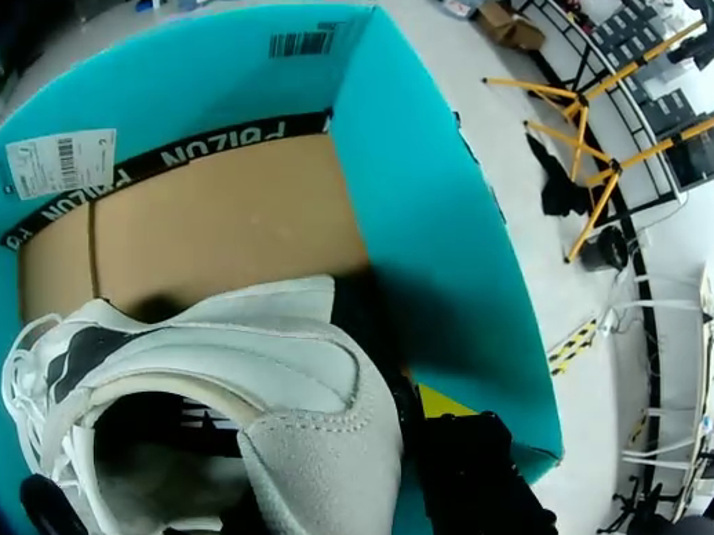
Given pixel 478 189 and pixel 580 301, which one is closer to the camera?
pixel 478 189

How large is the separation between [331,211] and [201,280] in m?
0.12

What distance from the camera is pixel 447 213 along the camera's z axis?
0.14 metres

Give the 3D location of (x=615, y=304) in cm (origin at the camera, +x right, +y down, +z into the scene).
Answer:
(185.6, 24.2, 148.7)

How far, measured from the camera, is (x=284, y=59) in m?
0.16

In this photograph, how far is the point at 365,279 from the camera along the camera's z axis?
24.5 cm

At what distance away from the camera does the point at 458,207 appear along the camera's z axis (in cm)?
13.1

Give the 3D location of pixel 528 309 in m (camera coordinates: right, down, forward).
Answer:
(0.070, 0.017, 0.104)

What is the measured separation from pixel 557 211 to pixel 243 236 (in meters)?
1.77

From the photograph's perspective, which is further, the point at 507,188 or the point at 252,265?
the point at 507,188

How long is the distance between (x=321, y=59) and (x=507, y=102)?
6.516ft

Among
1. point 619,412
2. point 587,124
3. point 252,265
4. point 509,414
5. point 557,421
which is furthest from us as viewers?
point 587,124

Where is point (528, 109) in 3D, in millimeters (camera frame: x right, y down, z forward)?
(1189, -1173, 1617)

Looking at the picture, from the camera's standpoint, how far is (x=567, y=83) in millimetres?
1537

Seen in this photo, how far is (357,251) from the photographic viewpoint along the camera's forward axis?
248mm

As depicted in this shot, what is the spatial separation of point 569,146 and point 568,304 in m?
1.25

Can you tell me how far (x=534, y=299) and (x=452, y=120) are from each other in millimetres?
1429

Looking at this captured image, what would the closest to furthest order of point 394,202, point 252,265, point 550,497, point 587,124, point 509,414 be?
point 509,414 → point 394,202 → point 252,265 → point 550,497 → point 587,124

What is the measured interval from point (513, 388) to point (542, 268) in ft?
4.88

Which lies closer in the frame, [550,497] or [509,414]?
[509,414]

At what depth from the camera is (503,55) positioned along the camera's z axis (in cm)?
175.3

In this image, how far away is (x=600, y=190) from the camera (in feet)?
4.76

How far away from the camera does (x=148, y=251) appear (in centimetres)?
20.6
